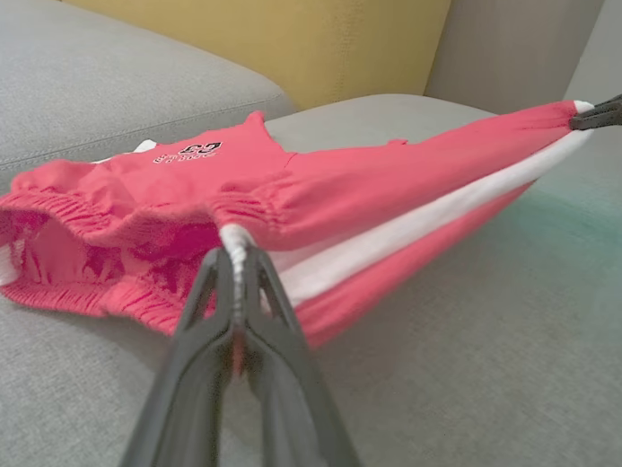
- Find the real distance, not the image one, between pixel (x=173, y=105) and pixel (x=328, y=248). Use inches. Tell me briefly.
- A string stretched from pixel (x=173, y=105) to pixel (x=328, y=248) would measure 18.7 inches.
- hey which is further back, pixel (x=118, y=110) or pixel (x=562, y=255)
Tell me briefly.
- Between pixel (x=118, y=110) and pixel (x=562, y=255), the more distant from the lens is pixel (x=118, y=110).
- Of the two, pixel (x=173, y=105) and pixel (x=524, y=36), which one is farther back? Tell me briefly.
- Measured from the camera, the farther of pixel (x=173, y=105) and pixel (x=524, y=36) is pixel (x=524, y=36).
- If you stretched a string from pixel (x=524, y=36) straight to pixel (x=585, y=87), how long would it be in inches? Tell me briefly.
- Between pixel (x=524, y=36) and pixel (x=585, y=87), the distance is 11.2 inches.
